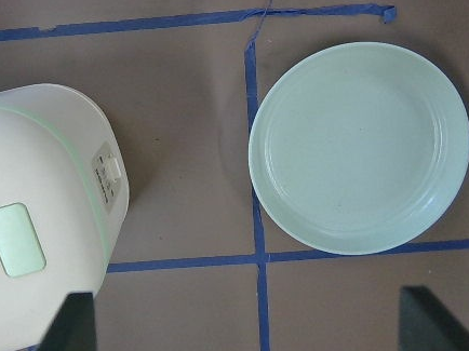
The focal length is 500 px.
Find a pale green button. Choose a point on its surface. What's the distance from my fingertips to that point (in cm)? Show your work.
Where the fingertips would meet: at (244, 303), depth ≈ 16.0 cm
Pale green button: at (11, 227), depth ≈ 29.6 cm
Ahead = object depth - fingertip depth = 29.6 - 16.0 = 13.6 cm
Right of the fingertips ≈ -12.9 cm
Down from the fingertips ≈ 0.6 cm
Distance = √(ahead² + right² + down²) = √(13.6² + (-12.9)² + 0.6²) = 18.8 cm
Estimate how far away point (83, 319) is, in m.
0.133
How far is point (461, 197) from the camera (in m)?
0.486
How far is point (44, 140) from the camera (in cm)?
30.6
